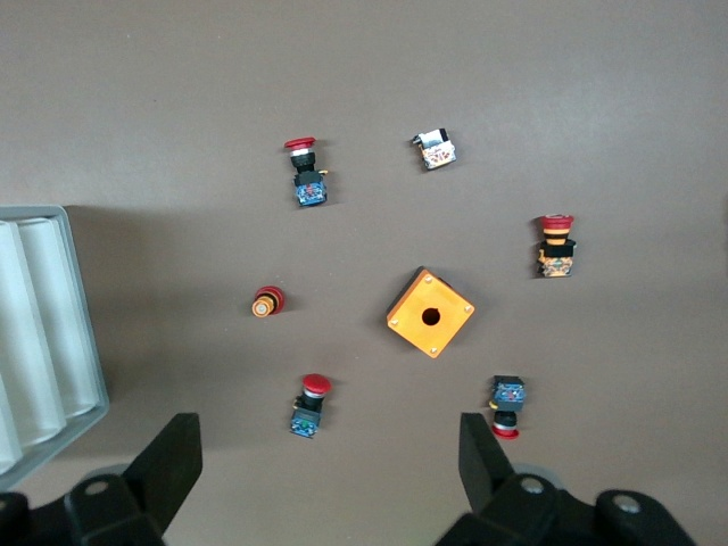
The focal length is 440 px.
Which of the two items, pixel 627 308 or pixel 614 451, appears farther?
pixel 614 451

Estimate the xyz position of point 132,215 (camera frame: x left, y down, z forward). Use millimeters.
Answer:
(301, -80, 562)

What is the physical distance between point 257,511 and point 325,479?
0.375 feet

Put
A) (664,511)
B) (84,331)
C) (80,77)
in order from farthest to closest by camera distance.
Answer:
1. (84,331)
2. (80,77)
3. (664,511)

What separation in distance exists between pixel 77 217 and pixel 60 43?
207 millimetres

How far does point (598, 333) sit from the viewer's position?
582mm

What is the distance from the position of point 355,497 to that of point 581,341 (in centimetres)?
38.4

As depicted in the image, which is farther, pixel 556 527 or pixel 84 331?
pixel 84 331

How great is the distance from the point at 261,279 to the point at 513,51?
16.39 inches

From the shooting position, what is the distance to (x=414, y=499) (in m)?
0.632

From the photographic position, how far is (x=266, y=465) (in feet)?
2.050

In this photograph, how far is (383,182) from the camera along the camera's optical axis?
549 mm

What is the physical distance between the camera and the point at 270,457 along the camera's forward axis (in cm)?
62.2

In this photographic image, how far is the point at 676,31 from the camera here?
1.682 feet

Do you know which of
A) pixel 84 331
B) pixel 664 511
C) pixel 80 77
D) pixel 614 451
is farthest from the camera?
pixel 614 451

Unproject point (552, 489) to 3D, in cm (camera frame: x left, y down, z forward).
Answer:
(-4.4, 5.1, 10.5)

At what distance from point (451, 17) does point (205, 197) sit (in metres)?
0.368

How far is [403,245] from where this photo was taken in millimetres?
564

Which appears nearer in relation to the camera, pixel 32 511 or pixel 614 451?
pixel 32 511

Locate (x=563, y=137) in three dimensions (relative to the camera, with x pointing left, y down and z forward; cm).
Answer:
(-24.0, -17.2, 53.6)

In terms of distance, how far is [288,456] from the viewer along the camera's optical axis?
2.039 feet

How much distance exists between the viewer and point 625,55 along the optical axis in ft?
1.700

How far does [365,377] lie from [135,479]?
0.494 metres
